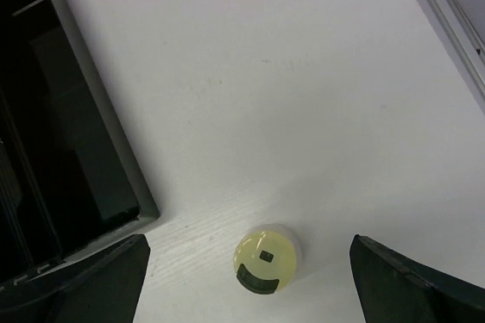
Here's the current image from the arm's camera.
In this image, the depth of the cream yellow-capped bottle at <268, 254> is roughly 9.8 inches.
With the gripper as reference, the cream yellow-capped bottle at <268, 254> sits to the right.
